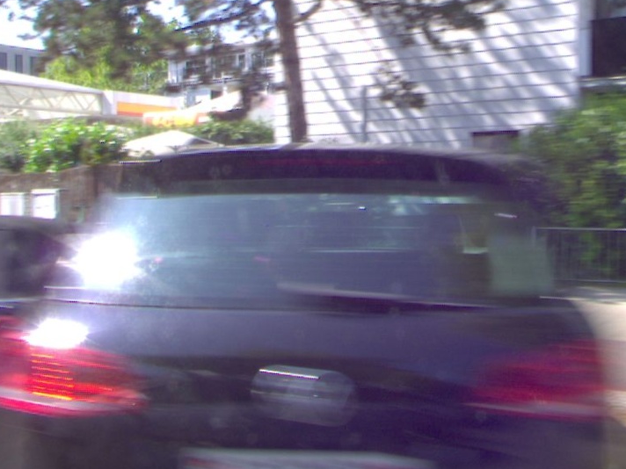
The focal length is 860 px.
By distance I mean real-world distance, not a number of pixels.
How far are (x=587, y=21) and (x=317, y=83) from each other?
671 centimetres

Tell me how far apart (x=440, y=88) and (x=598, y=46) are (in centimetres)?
368

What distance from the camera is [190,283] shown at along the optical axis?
102 inches

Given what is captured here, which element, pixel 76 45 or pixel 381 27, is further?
pixel 381 27

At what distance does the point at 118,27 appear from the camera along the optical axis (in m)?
14.6

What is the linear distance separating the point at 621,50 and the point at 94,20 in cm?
1014

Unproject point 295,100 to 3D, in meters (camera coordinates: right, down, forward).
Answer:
(-0.34, -2.77, 18.51)

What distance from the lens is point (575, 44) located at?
17444mm

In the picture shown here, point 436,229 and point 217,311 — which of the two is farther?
point 217,311

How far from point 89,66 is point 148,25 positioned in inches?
121

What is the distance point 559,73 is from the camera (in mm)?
17673

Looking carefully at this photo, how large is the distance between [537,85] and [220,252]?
1636 centimetres

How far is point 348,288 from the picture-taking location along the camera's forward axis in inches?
94.3

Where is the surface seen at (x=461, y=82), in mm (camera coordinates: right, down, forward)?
(3331, -3286, 19014)

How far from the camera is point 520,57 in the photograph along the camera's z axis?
1817 centimetres

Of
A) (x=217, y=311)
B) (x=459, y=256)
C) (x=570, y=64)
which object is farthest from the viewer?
(x=570, y=64)

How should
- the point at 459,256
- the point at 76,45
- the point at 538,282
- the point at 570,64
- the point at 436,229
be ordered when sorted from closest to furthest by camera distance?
the point at 538,282, the point at 459,256, the point at 436,229, the point at 76,45, the point at 570,64

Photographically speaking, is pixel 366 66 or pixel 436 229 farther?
pixel 366 66

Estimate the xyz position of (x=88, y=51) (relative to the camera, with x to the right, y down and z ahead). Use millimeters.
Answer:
(-3531, -2809, 13876)

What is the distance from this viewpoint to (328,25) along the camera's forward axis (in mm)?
21121

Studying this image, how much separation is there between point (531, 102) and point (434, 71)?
2489mm

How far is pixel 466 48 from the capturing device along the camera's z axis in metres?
18.9

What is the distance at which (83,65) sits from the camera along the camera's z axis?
14.0 m
